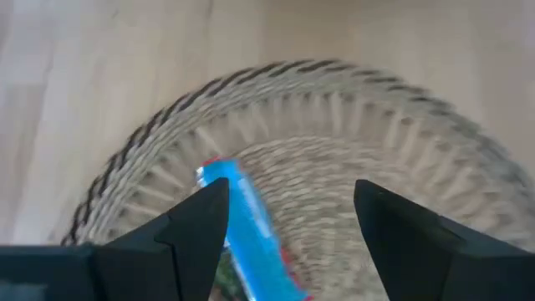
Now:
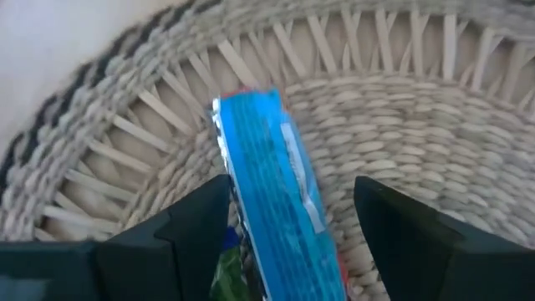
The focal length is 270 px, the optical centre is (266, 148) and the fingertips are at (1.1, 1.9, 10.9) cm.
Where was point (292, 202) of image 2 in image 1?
[250, 223]
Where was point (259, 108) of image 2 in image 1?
[225, 171]
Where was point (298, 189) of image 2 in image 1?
[251, 216]
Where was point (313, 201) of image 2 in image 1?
[264, 219]
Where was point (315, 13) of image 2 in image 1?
[253, 101]
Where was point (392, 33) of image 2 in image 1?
[301, 107]
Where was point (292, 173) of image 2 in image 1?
[247, 207]
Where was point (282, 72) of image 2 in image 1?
[237, 142]
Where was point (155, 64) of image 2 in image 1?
[158, 148]
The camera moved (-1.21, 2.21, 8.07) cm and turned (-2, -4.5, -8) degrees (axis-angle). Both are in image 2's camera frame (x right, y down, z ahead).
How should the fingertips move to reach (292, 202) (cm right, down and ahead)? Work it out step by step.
In image 1: (250, 223)
Lens distortion: small
Corrected for the turn = (250, 223) rotated by (2, 4.5, 8) degrees = (262, 211)
Parallax in x = 262 − 292 = -30 px
Pixels from centre = 262 − 266 = -4 px
Depth = (focal length × move right − pixels from centre × move ahead) ÷ parallax = (270 × (-1.21) − (-4) × 8.07) ÷ (-30) = (-326.7 − (-32.28)) ÷ (-30) = -294.42 ÷ (-30) = 9.8 cm
Right of the camera = (x − centre x) × depth ÷ focal length = (292 − 266) × 9.8 ÷ 270 = 0.9 cm
Down from the camera = (y − centre y) × depth ÷ focal length = (202 − 148) × 9.8 ÷ 270 = 2.0 cm
From the fingertips = (right, down, depth) − fingertips = (0.9, 2.0, 9.8) − (1.1, 1.9, 10.9) = (-0.2, 0.1, -1.1) cm
Would the fingertips close on that exact spot? yes
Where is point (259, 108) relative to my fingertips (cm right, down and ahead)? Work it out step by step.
In image 1: (225, 171)
Lens distortion: small
Corrected for the turn = (225, 171) rotated by (2, 4.5, 8) degrees = (244, 157)
Parallax in y = 157 − 108 = 49 px
Pixels from centre = 157 − 148 = 9 px
Depth = (focal length × move down − pixels from centre × move ahead) ÷ parallax = (270 × 2.21 − 9 × 8.07) ÷ 49 = (596.7 − 72.63) ÷ 49 = 524.07 ÷ 49 = 10.7 cm
Right of the camera = (x − centre x) × depth ÷ focal length = (259 − 266) × 10.7 ÷ 270 = -0.3 cm
Down from the camera = (y − centre y) × depth ÷ focal length = (108 − 148) × 10.7 ÷ 270 = -1.6 cm
From the fingertips = (right, down, depth) − fingertips = (-0.3, -1.6, 10.7) − (1.1, 1.9, 10.9) = (-1.4, -3.5, -0.2) cm
Would the fingertips close on that exact spot? no
